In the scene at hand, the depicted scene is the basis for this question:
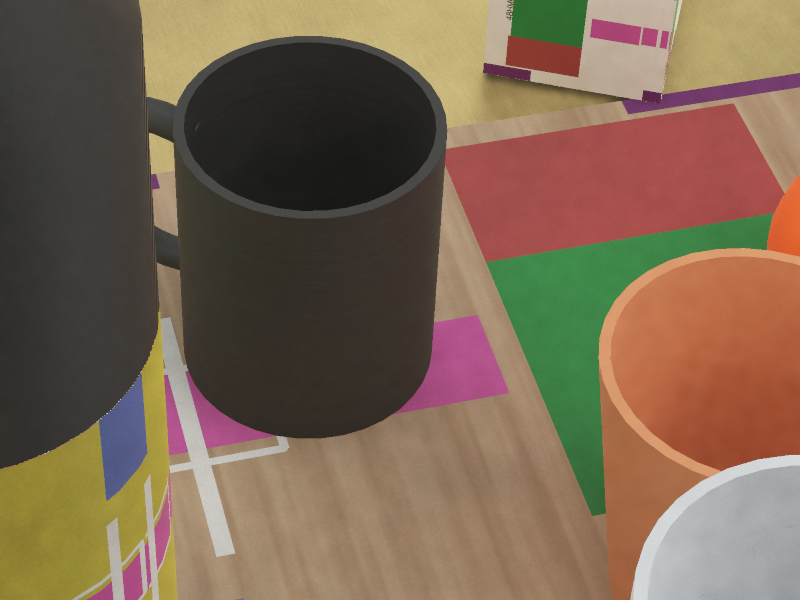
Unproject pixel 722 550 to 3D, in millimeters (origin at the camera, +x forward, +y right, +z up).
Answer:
(511, 75, -58)

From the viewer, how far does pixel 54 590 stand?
1.532ft

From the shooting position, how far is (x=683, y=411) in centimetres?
60.4

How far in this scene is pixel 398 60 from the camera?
0.62 m

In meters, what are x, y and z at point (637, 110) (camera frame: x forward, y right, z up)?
(0.749, 0.081, 0.064)

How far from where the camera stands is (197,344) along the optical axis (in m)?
0.64

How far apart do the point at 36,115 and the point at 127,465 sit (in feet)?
0.34

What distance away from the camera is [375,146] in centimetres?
65.0

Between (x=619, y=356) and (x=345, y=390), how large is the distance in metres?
0.10

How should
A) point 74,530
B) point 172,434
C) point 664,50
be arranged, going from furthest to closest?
point 664,50, point 172,434, point 74,530

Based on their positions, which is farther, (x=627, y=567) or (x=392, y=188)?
(x=392, y=188)

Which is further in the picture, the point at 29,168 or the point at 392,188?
the point at 392,188

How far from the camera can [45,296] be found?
0.41m

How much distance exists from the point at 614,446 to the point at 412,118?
129 mm

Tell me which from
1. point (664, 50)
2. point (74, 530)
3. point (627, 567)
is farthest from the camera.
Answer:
point (664, 50)

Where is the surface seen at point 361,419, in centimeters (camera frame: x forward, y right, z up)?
(64.2, -1.1, -3.5)

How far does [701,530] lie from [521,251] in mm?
214

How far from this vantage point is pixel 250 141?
64.8 centimetres

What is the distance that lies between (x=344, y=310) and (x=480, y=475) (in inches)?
2.69

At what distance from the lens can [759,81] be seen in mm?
761

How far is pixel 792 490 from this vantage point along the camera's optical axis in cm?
50.1
